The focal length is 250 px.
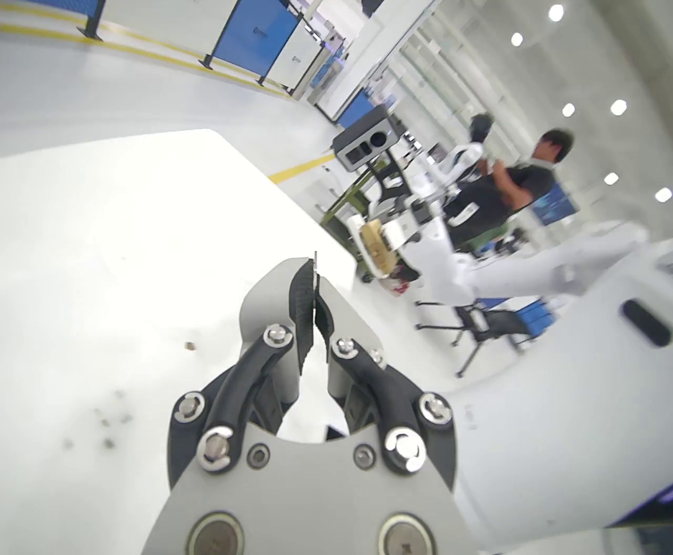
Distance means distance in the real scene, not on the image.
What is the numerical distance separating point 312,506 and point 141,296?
1.164 ft

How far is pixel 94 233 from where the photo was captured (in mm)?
323

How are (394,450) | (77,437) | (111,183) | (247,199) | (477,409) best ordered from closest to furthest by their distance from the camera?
(394,450)
(77,437)
(477,409)
(111,183)
(247,199)

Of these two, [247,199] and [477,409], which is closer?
[477,409]

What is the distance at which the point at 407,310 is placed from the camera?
8.359 ft

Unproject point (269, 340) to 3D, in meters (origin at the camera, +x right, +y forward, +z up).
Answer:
(-0.017, 0.086, -0.021)

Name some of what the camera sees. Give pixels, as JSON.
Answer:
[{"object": "key", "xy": [315, 264]}]

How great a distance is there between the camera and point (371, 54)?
4.31m

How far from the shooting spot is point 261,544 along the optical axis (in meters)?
0.04

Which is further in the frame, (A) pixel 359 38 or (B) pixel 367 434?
(A) pixel 359 38

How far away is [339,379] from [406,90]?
6.48 metres

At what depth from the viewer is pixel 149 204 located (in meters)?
0.41

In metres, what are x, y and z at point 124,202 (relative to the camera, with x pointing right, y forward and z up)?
(-0.304, 0.382, 0.123)

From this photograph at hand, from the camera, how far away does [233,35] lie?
2.70 meters

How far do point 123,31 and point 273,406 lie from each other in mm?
3210

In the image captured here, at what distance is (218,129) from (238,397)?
8.543 ft

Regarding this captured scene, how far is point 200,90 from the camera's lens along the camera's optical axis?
91.26 inches

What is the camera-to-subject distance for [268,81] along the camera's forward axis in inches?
166.70
